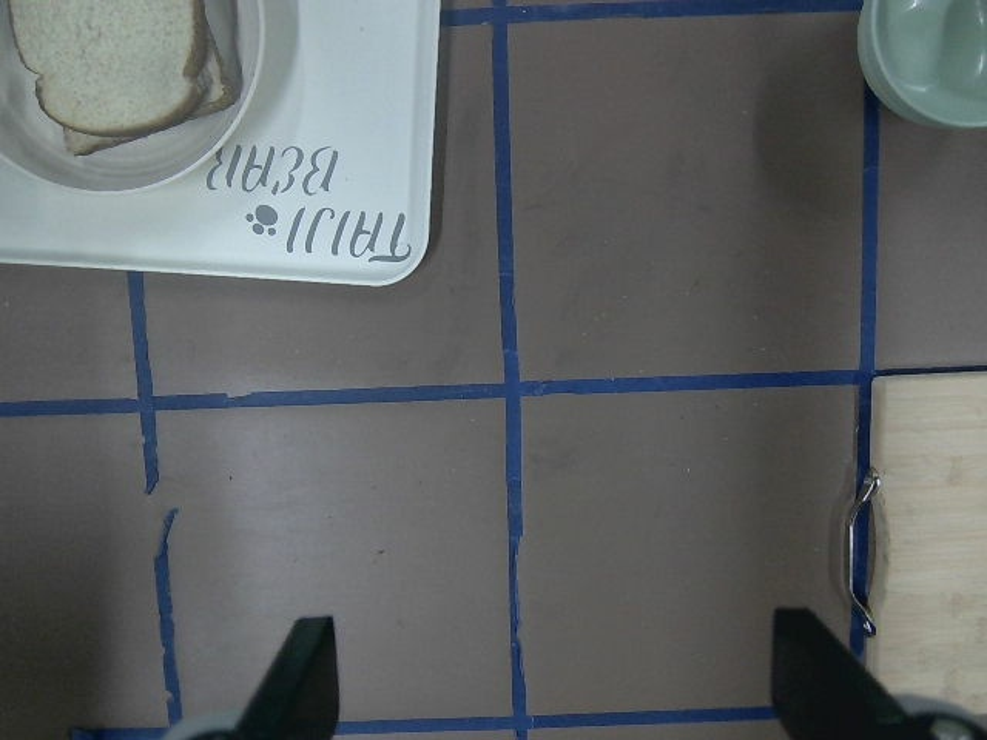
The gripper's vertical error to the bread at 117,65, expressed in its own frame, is 205 mm up.
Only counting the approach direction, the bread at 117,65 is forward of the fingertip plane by 279 mm.
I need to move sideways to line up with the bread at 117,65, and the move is 233 mm to the left.
